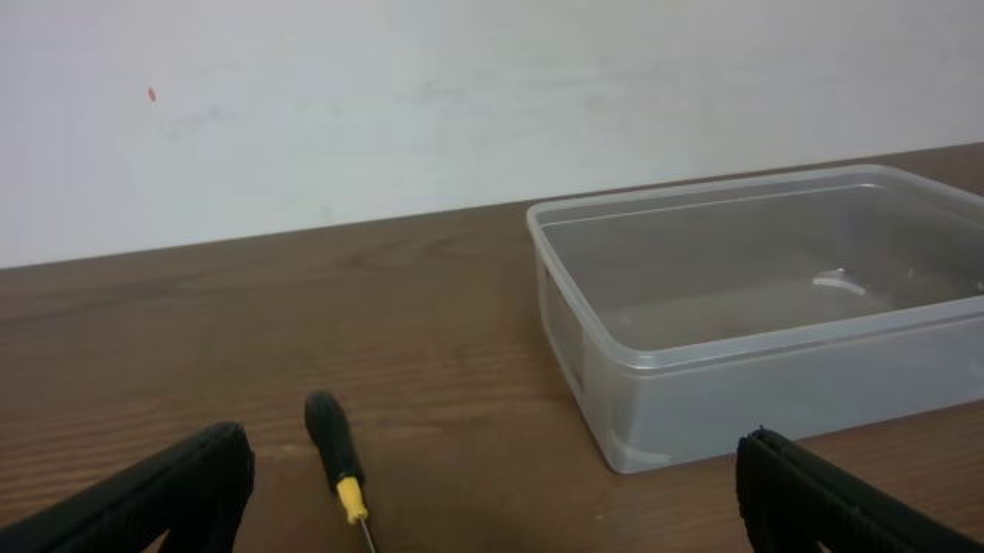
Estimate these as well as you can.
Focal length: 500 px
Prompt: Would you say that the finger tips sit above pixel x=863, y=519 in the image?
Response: yes

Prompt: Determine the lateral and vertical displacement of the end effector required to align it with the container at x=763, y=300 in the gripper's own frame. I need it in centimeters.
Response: 22.6 centimeters right, then 12.9 centimeters down

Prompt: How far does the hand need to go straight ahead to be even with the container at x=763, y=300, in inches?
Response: 11.7 inches

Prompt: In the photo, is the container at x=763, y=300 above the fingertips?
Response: yes

